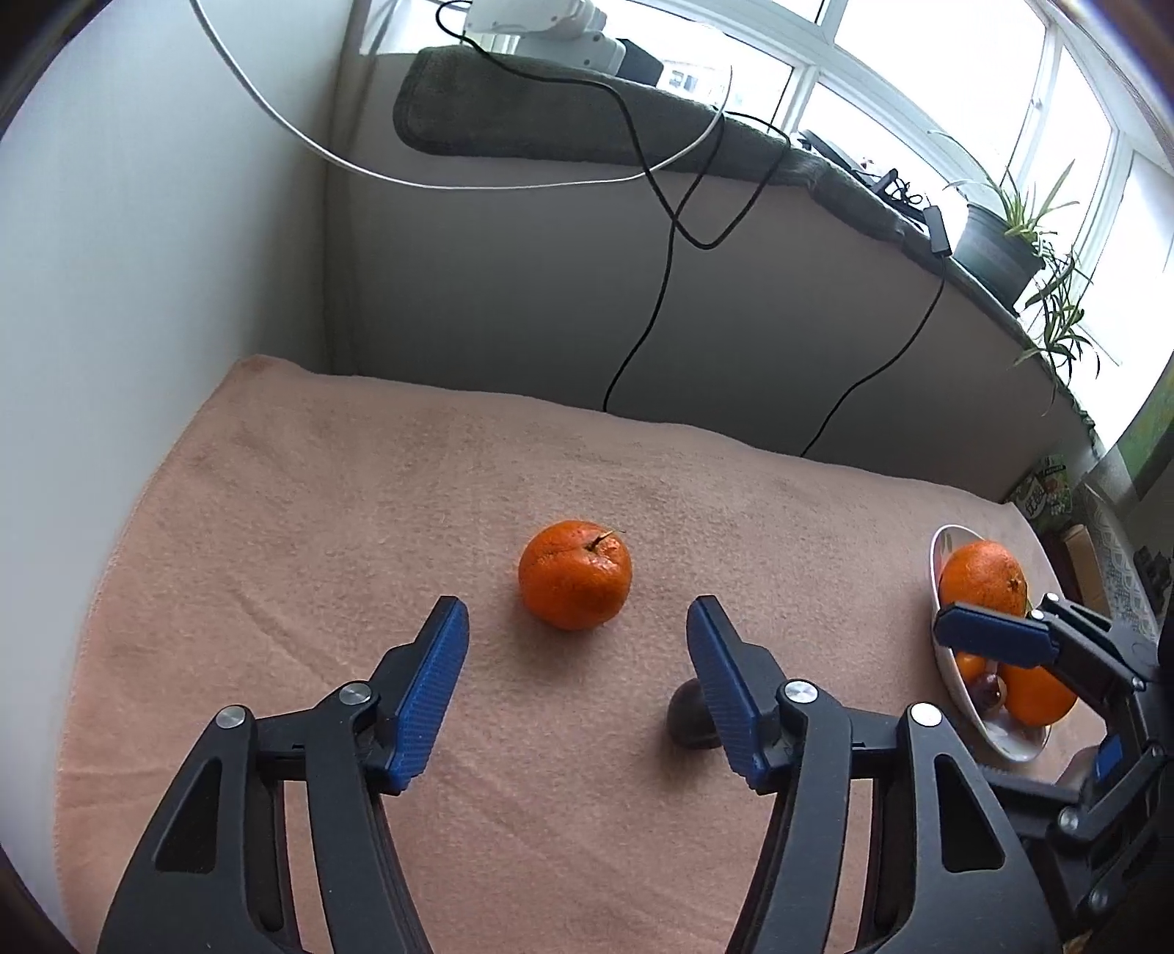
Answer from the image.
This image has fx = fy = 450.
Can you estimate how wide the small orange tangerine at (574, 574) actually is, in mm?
40 millimetres

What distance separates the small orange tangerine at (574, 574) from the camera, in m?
0.147 metres

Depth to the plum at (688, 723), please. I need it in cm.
13.4 centimetres

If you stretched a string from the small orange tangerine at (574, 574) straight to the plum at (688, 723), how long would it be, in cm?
6.5 centimetres

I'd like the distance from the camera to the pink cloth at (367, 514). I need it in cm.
17.2 centimetres

